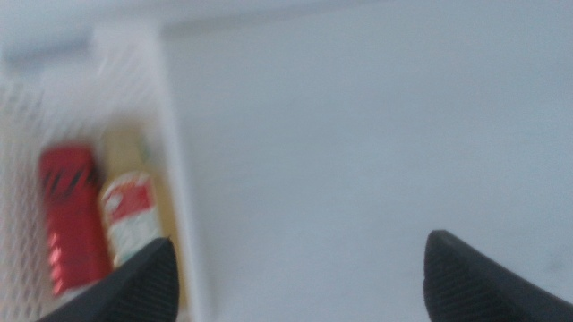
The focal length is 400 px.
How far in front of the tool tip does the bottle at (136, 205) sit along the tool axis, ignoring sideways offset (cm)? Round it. That'd be 23 centimeters.
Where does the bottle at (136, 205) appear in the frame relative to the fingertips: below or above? The bottle at (136, 205) appears above the fingertips in the frame.
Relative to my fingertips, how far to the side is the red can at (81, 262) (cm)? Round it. Approximately 18 centimeters left.
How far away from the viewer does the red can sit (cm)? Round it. Approximately 35 centimeters.
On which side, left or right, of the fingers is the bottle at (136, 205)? Left for the bottle at (136, 205).
